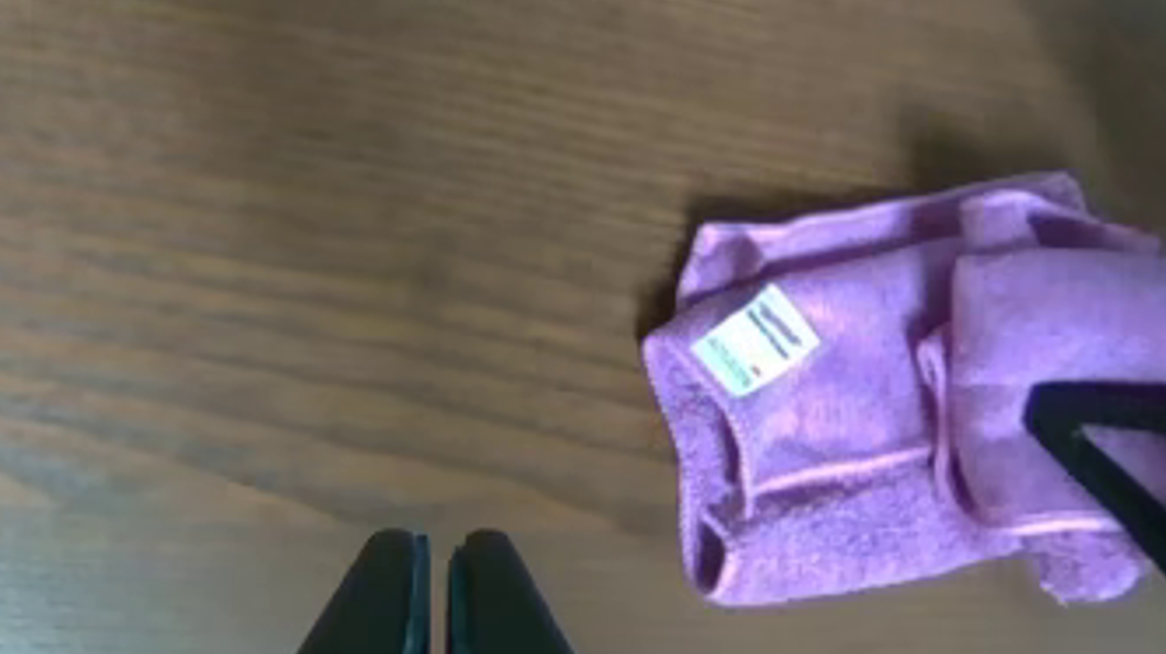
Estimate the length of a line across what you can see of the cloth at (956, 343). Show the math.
Real size ≈ 11.9 cm
Edges: (955, 194), (959, 569)
Size in the image = √((959 − 955)² + (569 − 194)²) = 375 px
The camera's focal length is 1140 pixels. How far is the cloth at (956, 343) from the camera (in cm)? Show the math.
Distance = focal length × real size ÷ size in the image = 1140 × 11.9 ÷ 375 = 36.2 cm
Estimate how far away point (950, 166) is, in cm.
39.5
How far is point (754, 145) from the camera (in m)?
0.37
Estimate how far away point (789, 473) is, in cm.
34.4
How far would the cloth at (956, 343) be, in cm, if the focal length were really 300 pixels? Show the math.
Distance = focal length × real size ÷ size in the image = 300 × 11.9 ÷ 375 = 9.5 cm
